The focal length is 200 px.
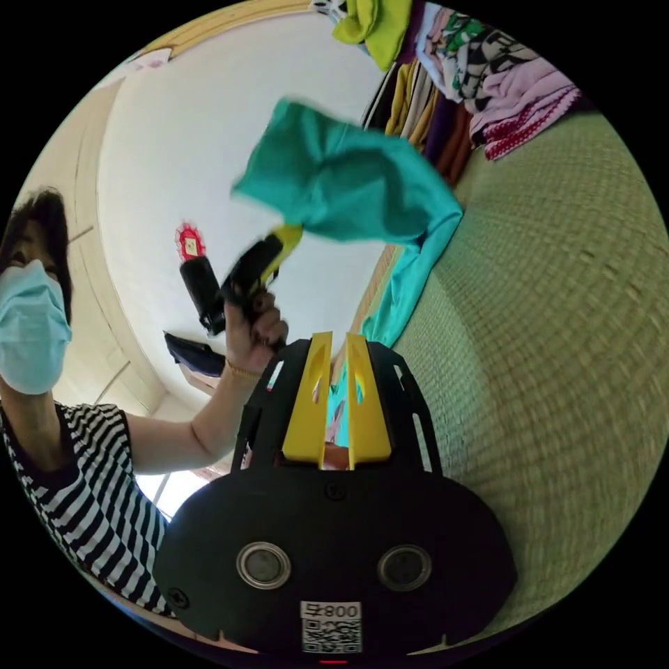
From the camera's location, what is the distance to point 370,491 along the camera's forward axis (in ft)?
0.146

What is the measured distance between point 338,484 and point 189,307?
1.958m

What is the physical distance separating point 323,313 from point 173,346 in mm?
1816

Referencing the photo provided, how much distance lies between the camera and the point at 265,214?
0.841 m

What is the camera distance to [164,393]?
3.291 metres

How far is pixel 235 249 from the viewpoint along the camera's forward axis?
100.7 cm

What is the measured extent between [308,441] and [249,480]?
0.080ft

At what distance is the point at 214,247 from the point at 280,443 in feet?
4.515

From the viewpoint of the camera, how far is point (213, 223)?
0.908 meters

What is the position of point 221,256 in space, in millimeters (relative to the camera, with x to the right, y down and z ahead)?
(-736, -538, 1051)

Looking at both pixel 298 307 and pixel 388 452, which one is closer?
pixel 388 452

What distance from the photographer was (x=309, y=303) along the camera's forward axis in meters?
1.141

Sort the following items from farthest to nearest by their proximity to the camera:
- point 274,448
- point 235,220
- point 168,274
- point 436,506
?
point 168,274 > point 235,220 > point 274,448 > point 436,506

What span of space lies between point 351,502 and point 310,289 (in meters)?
1.095

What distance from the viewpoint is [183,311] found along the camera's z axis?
1.501 metres

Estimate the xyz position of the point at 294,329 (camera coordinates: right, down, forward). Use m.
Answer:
(-0.296, -0.076, 1.311)

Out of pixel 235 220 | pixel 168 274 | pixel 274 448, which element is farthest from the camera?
pixel 168 274

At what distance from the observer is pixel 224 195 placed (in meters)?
0.787

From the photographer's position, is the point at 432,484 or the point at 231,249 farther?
the point at 231,249

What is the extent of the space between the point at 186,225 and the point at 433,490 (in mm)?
1584

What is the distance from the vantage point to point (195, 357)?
5.428 ft

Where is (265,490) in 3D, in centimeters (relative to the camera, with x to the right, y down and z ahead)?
(-2.0, 4.2, 4.3)

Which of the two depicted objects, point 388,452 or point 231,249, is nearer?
point 388,452
